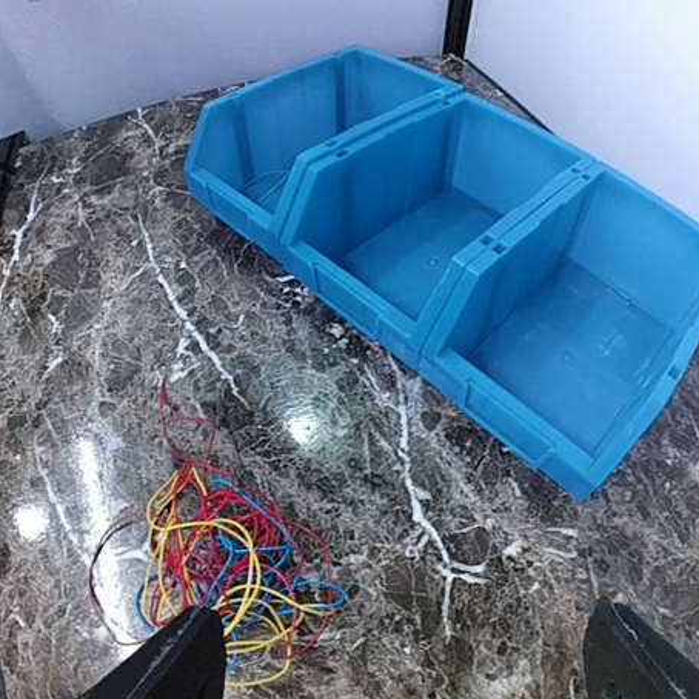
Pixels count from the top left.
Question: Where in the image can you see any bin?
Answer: (444,288)

